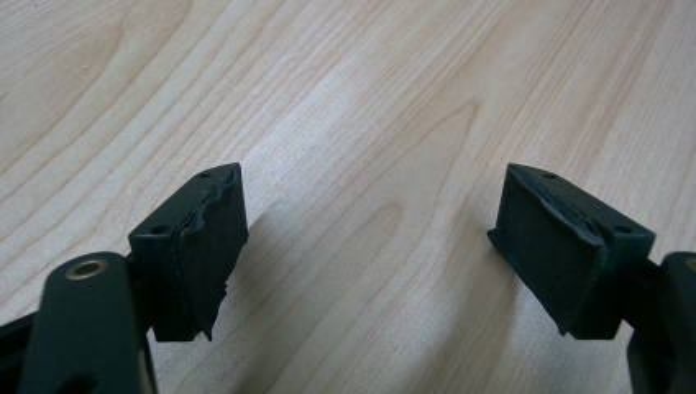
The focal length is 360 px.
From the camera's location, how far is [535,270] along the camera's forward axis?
0.079 m

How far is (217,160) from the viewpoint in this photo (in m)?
0.115

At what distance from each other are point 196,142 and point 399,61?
78 millimetres

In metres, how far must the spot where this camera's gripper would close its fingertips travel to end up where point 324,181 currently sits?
0.019

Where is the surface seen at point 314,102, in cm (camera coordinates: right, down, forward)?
(-1.2, -3.3, 12.5)

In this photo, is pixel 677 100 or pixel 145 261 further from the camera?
pixel 677 100

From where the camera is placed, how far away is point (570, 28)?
5.59 inches

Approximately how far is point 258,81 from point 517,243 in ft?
0.329

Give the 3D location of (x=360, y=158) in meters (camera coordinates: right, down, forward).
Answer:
(0.004, -0.013, 0.116)

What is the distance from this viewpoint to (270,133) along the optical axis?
0.119 meters

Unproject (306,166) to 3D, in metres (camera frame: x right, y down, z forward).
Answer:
(-0.013, -0.010, 0.115)

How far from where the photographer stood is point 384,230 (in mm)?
106

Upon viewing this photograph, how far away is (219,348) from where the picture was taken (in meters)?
0.092

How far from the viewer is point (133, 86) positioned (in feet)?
0.417

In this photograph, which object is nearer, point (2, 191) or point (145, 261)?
point (145, 261)

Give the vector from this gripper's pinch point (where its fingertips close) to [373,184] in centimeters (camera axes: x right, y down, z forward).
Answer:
(-0.2, -0.6, 0.1)

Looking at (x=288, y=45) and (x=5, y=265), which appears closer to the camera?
(x=5, y=265)

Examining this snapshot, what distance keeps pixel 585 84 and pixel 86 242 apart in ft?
0.574

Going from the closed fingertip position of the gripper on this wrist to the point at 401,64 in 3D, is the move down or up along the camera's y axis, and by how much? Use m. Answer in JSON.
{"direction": "up", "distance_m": 0.051}

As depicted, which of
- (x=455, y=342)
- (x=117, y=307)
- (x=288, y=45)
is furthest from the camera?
(x=288, y=45)

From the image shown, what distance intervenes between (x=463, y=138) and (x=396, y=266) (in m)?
0.050

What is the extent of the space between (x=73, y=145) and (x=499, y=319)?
143mm

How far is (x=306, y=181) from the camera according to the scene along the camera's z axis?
0.112m

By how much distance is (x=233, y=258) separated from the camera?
0.094 metres

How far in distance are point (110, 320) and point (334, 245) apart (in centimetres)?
6.0

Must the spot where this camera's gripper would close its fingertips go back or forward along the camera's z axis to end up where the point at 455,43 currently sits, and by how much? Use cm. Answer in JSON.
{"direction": "forward", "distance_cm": 2.6}

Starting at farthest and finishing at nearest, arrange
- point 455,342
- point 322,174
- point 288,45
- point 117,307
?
point 288,45
point 322,174
point 455,342
point 117,307
